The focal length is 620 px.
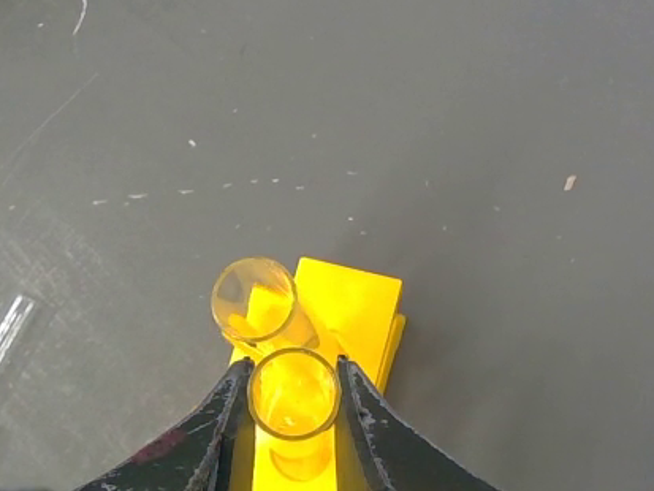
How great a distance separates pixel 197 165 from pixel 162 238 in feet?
0.147

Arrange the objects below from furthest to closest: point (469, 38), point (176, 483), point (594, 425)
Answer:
1. point (469, 38)
2. point (594, 425)
3. point (176, 483)

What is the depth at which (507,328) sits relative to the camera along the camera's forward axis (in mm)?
303

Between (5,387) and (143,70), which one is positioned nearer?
(5,387)

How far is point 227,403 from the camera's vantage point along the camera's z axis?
11.3cm

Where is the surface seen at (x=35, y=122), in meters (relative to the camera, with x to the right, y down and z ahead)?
(-0.171, -0.071, 0.364)

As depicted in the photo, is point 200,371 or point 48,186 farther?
point 48,186

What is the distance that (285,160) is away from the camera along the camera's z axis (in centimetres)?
34.1

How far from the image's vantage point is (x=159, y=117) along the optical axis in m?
0.356

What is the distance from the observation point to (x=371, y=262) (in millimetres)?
320

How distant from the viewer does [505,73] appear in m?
0.343

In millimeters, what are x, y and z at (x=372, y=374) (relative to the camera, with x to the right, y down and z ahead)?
(16, 45, 213)

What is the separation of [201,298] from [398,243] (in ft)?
0.347

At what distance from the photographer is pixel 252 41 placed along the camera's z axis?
36.4cm

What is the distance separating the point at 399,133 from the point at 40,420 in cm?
24.2

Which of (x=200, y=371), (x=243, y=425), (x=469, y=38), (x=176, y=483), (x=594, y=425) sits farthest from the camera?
(x=469, y=38)

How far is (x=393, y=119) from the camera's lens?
0.341 meters

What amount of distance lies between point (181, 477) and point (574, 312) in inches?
10.33

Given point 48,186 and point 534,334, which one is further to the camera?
point 48,186

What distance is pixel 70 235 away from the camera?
341 mm

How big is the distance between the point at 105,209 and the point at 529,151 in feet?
0.755

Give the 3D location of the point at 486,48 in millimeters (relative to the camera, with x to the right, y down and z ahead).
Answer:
(87, -107, 348)

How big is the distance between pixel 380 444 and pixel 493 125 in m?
0.269
